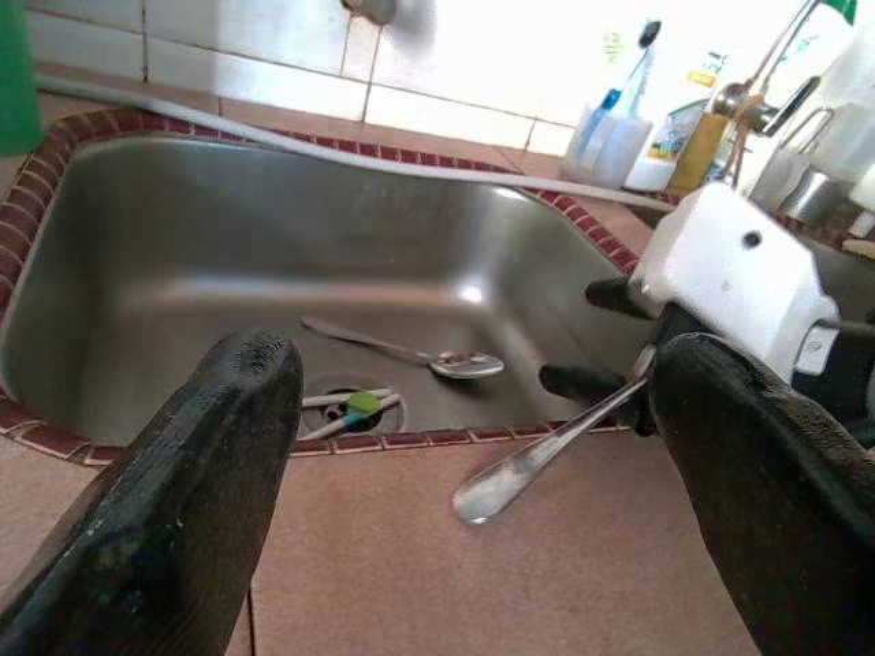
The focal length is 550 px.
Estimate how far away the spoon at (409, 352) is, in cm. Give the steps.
Actual size ≈ 15.9 cm
Endpoints: (327, 335), (499, 372)
Size in pixels = √((499 − 327)² + (372 − 335)²) = 176 px
Depth = focal length × actual size ÷ size in pixels = 550 × 15.9 ÷ 176 = 49.7 cm
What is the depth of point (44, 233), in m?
0.272
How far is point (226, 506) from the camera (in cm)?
6.9
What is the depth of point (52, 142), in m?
0.328
